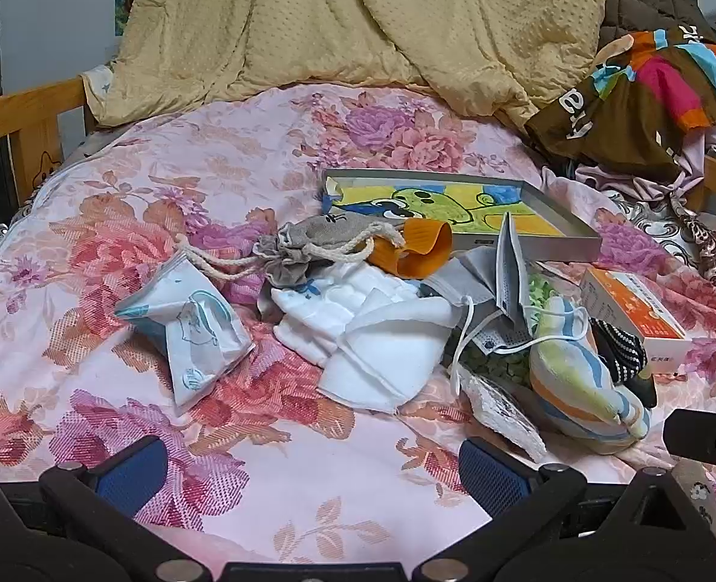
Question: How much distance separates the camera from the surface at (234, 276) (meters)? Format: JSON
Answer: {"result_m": 0.34}

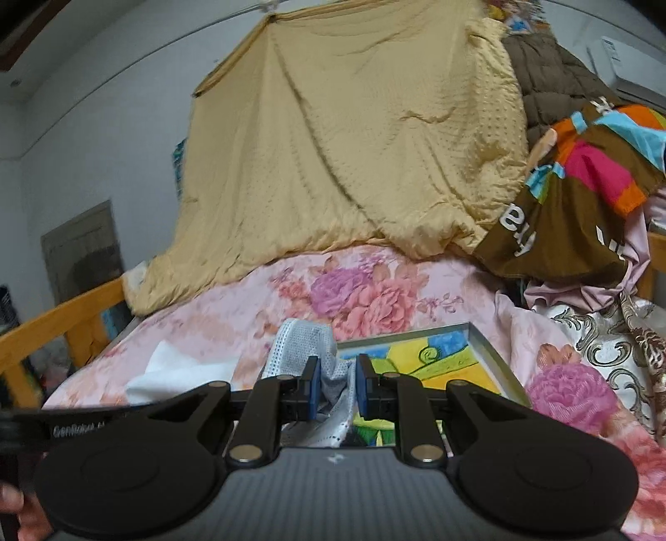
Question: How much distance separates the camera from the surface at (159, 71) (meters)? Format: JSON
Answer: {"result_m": 1.04}

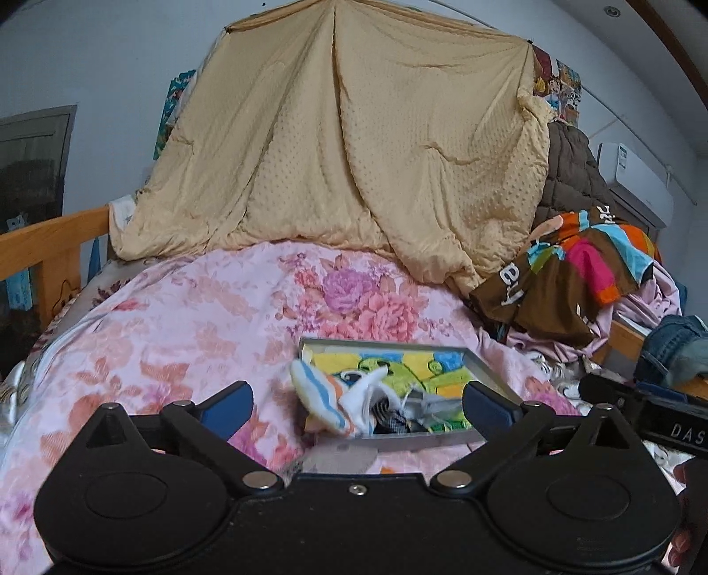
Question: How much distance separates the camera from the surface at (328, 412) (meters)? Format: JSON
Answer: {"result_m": 0.35}

